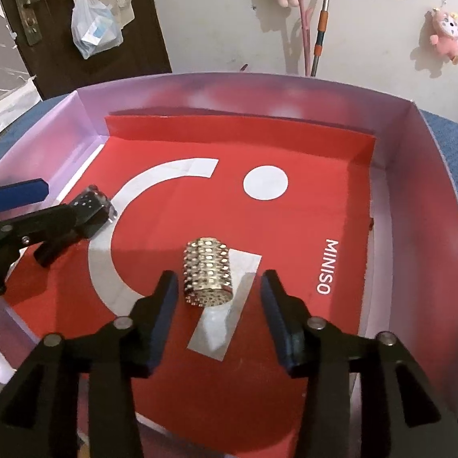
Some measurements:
The longest side of the gold studded cylinder at pixel x=207, y=269 is approximately 1.5 in.
The real-world width of the gold studded cylinder at pixel x=207, y=269 is close to 1.0 in.
